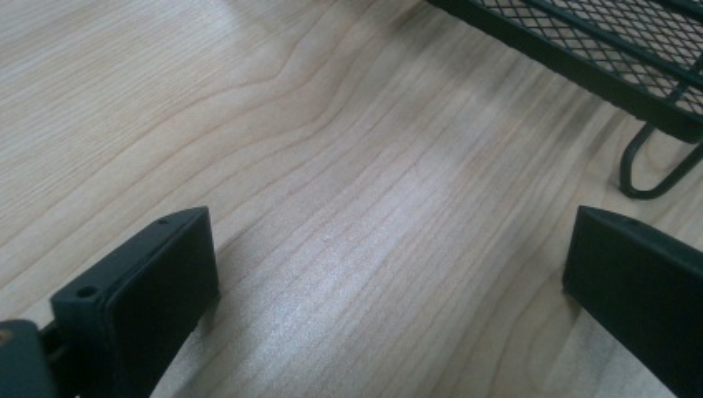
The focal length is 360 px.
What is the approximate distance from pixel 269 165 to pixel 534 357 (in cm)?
9.0

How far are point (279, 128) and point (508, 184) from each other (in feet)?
0.24

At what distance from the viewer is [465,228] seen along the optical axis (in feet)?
0.34

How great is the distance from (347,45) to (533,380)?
0.12 meters

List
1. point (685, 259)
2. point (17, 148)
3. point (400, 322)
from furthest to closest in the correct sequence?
point (17, 148) → point (400, 322) → point (685, 259)

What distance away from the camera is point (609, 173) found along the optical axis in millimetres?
111

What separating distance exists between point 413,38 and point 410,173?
2.36 inches

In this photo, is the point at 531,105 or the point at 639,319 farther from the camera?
the point at 531,105

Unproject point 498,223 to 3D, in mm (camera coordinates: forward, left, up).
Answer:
(104, -42, -7)

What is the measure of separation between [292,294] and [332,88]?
0.07 metres

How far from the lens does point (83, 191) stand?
0.356 ft

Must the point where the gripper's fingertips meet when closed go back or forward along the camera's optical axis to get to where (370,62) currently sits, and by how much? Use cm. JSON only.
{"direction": "forward", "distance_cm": 1.9}

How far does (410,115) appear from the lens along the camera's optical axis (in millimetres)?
121

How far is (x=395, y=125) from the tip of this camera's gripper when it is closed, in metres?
0.03

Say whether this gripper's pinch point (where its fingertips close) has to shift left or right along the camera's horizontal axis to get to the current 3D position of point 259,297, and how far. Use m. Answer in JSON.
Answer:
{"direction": "left", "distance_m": 0.034}

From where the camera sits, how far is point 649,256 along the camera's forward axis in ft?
0.21

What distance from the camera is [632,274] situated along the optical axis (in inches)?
2.69

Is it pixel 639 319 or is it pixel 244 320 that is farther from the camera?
pixel 244 320

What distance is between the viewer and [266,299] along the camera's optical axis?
94 mm

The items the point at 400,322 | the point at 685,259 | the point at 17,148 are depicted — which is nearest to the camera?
the point at 685,259

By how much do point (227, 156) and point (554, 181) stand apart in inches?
4.02

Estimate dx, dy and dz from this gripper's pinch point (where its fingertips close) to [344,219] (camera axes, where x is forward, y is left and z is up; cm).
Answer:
(-0.9, 1.2, 0.1)

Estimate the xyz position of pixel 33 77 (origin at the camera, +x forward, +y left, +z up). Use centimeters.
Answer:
(12.9, 11.5, 4.4)

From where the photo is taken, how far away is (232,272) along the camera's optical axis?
0.10m

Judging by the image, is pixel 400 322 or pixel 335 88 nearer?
pixel 400 322

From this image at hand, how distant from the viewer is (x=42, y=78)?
129 millimetres

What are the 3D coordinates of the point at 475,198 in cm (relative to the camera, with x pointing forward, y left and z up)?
(10.8, -3.7, 0.0)
